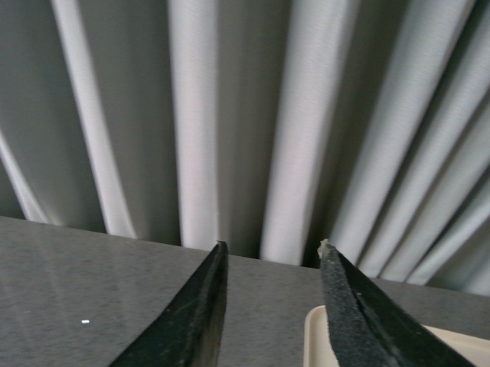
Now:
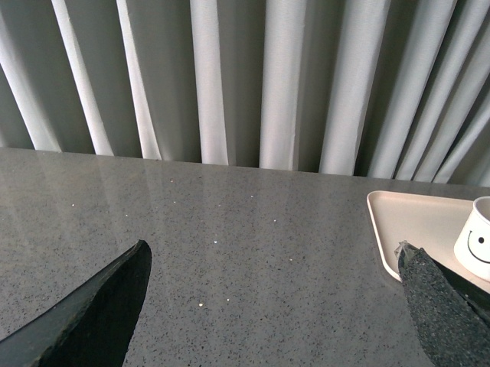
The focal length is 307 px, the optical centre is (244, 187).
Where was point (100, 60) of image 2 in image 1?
out of view
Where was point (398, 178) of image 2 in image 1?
hidden
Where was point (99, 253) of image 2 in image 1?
out of view
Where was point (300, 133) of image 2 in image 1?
[229, 207]
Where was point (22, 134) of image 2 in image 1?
out of view
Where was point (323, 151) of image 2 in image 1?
[262, 229]
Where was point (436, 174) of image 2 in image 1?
[411, 274]
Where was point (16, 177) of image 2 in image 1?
out of view
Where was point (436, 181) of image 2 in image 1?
[410, 281]
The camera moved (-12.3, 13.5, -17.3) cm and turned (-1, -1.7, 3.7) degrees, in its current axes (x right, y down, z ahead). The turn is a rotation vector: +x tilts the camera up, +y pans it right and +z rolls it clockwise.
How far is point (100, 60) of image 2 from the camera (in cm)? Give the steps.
In image 1: out of view, so can't triangulate
Depth by eye ≈ 59.2 cm
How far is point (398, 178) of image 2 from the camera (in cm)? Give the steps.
In image 1: hidden, so can't triangulate
Depth by eye ≈ 65.4 cm
